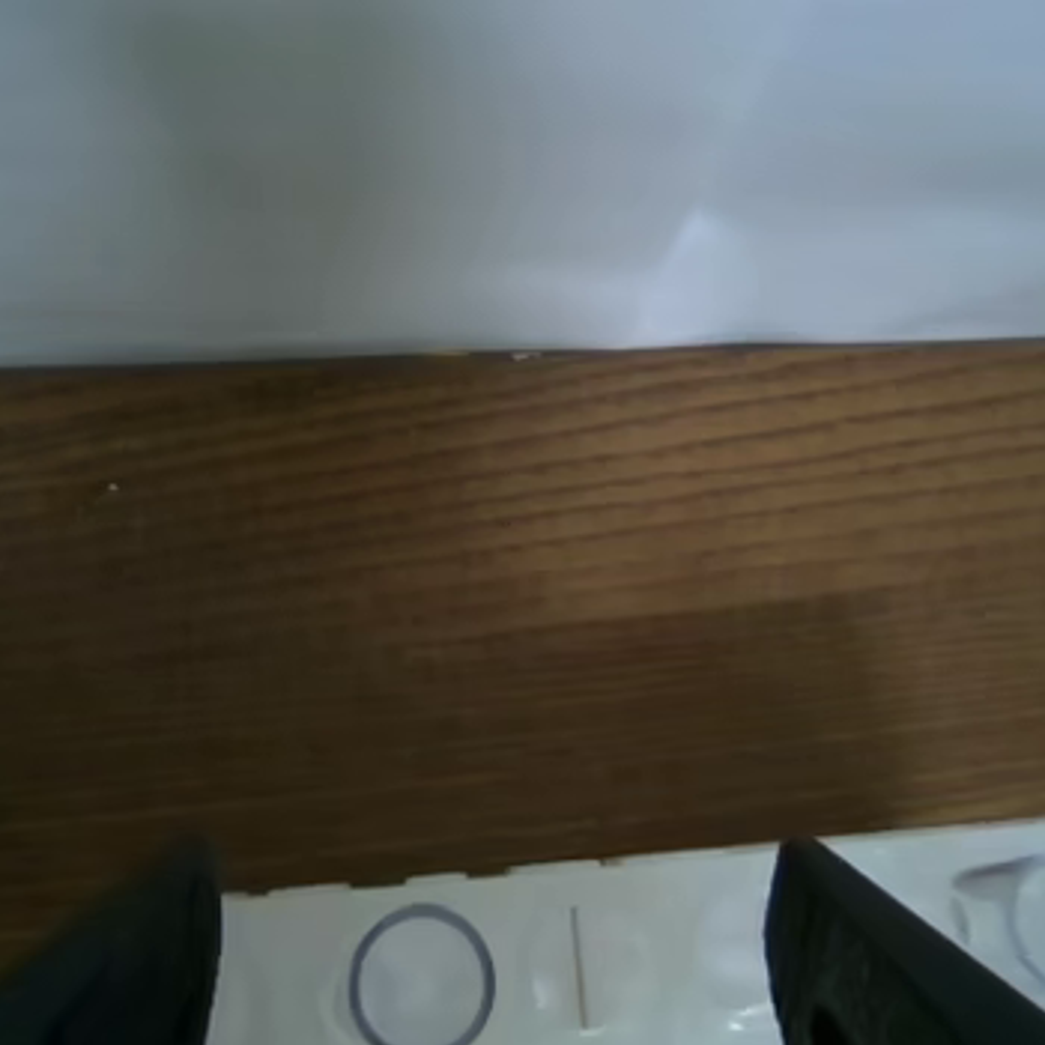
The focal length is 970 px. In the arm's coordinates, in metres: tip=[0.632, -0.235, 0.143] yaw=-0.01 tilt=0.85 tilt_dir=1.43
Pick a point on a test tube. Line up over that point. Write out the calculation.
Test tube: at (422, 977)
Where the gripper would land: (458, 904)
Offset right in the image ~ -0.005 m
Offset up in the image ~ -0.010 m
Image right, in the arm's axes = (cos(yaw), sin(yaw)) = (cos(-0.01), sin(-0.01)) = (1.000, -0.010)
Image up, in the arm's axes = (-sin(yaw), cos(yaw)) = (0.010, 1.000)
Move = offset right * image right + offset up * image up = -0.005 * (1.000, -0.010) + (-0.010) * (0.010, 1.000) = (-0.005, -0.010) m
Goal = tip + move = (0.632, -0.235) + (-0.005, -0.010) = (0.627, -0.245) m
Length of the move = sqrt((-0.005)**2 + (-0.010)**2) = 0.011 m
Already lined up (within 0.02 m)? 0.011 < 0.02, so yes
